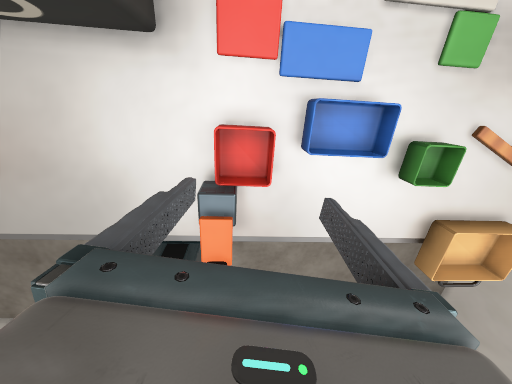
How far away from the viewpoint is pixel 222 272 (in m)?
0.073

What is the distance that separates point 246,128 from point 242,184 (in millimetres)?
86

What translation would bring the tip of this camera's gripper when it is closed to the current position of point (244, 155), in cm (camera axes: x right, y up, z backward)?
(-2.3, 6.9, -13.8)

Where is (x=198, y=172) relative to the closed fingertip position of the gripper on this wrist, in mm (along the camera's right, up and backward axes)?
(-103, 41, -147)

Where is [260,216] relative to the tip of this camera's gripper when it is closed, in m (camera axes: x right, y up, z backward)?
(0.005, -0.041, -0.189)

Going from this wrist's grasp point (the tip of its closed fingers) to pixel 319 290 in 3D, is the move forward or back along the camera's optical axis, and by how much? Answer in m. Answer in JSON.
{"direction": "back", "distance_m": 0.137}

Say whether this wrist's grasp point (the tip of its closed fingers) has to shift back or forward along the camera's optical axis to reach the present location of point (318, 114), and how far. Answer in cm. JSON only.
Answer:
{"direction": "forward", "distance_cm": 11.9}

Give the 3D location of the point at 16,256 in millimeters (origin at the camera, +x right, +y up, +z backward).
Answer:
(-1609, -433, -1377)

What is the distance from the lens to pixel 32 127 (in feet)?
1.023

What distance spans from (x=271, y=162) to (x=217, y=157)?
0.280 feet

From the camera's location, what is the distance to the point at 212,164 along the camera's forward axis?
0.351 m

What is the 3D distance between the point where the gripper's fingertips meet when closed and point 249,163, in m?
0.155

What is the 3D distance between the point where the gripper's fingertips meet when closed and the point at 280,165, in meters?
0.166

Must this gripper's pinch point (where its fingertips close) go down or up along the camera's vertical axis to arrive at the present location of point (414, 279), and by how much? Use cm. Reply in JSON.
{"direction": "down", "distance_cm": 3.7}

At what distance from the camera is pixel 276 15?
0.888 ft

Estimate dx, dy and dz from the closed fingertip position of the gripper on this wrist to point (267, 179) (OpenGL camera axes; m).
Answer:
(0.016, 0.028, -0.142)

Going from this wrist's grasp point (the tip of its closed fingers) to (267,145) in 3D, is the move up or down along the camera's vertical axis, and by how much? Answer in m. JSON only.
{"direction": "up", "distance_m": 0.084}

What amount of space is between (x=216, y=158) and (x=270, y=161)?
0.084 meters

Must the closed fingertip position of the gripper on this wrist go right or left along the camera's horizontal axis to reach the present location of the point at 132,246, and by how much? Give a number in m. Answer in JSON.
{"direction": "left", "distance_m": 0.064}

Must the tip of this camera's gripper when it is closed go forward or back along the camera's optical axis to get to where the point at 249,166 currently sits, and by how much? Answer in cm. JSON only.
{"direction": "forward", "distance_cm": 14.6}
